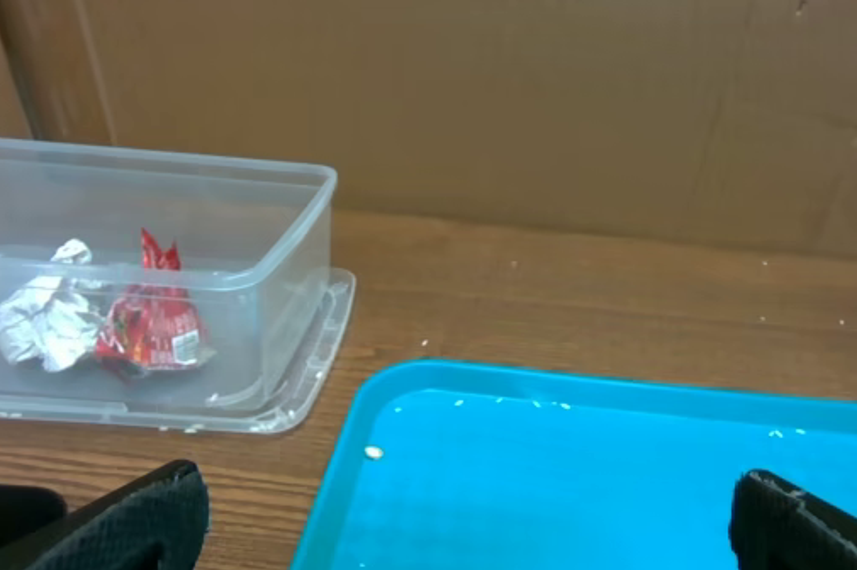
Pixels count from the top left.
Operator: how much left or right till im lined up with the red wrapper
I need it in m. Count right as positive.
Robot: -0.171
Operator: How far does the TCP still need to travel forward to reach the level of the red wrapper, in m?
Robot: 0.184
